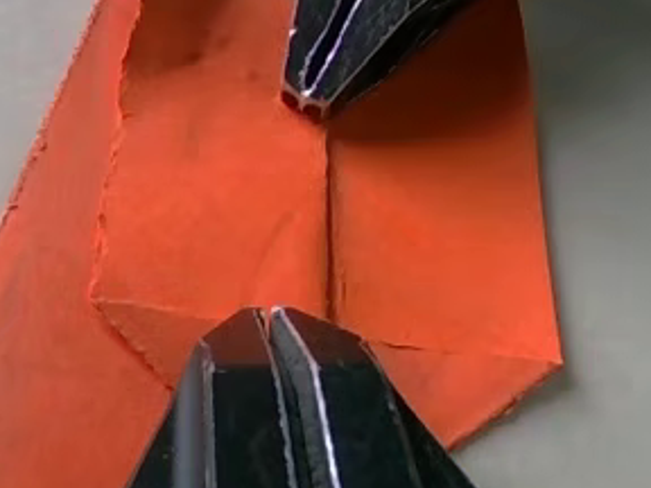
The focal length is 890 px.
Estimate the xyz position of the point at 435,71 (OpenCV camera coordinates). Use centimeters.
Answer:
(1.6, -2.6, 14.0)

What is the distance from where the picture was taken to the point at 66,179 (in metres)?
0.112

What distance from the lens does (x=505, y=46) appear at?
14.6 centimetres

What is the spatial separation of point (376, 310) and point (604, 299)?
0.103 ft

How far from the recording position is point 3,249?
103 millimetres

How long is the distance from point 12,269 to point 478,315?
0.189 feet

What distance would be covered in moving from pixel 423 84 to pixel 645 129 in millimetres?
35

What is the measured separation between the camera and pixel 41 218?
107mm

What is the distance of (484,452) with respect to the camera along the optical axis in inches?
4.05

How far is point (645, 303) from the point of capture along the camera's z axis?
123mm

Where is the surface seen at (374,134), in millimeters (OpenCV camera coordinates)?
(7, -16, 131)

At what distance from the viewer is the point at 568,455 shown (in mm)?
105

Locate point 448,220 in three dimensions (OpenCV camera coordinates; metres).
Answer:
(0.016, -0.003, 0.125)

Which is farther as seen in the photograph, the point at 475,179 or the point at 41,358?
the point at 475,179

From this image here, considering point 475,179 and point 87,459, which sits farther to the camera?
point 475,179

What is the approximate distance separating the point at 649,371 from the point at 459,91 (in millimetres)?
49

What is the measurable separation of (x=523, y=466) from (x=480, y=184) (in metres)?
0.043

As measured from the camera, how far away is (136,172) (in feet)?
0.375

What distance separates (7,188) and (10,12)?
0.118ft

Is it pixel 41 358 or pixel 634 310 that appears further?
pixel 634 310

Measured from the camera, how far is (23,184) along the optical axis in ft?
0.361
